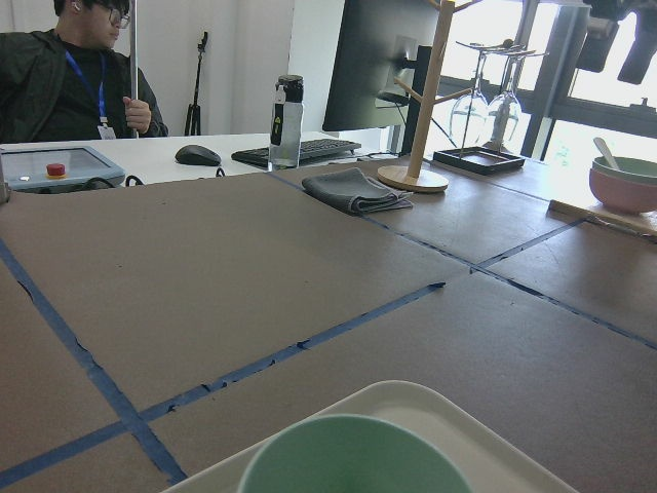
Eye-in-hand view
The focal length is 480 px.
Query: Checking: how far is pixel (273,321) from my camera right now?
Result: about 385 mm
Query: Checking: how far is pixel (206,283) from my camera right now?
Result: about 427 mm
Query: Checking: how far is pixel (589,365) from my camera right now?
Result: about 388 mm
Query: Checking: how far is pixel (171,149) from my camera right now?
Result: about 1271 mm
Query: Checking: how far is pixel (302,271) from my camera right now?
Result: about 477 mm
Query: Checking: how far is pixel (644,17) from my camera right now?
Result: about 399 mm
